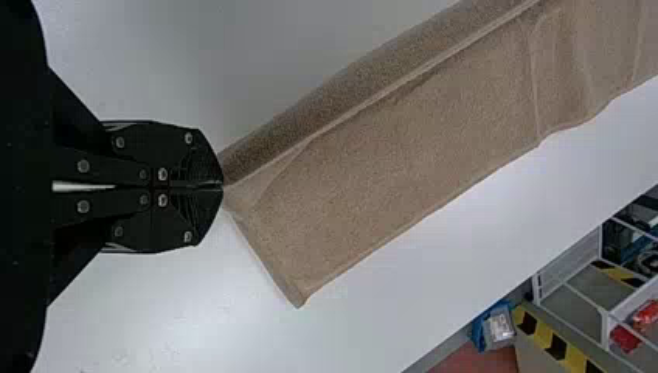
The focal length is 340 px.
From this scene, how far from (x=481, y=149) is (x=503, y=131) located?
3.7 centimetres

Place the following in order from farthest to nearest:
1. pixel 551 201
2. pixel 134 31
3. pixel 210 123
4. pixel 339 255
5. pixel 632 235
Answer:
1. pixel 632 235
2. pixel 551 201
3. pixel 339 255
4. pixel 210 123
5. pixel 134 31

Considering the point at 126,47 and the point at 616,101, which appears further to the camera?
the point at 616,101

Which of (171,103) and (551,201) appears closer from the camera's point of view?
(171,103)

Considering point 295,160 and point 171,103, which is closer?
point 171,103

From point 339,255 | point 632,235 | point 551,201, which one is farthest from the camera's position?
point 632,235

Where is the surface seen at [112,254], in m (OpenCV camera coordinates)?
(-0.201, 0.063, 0.303)

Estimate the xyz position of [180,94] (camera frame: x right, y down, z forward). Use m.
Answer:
(-0.127, -0.075, 0.277)

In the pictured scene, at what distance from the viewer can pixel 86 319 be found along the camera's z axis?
31.4 centimetres

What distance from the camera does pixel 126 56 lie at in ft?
0.833

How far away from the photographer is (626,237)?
2329 mm

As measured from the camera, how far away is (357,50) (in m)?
0.321

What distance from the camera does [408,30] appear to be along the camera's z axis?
0.332m

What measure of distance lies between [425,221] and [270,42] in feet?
0.928

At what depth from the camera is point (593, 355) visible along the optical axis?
1.769 m

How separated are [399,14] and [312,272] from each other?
0.289m

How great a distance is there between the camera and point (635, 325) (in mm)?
1644

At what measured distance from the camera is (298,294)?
0.392 meters

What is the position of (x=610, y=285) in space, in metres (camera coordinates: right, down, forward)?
(1.678, 0.607, 2.025)

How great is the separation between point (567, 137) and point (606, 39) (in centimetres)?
13.1

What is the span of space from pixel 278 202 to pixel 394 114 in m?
0.153

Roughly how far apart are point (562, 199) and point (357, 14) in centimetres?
44.7

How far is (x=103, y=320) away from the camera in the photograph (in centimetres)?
32.0
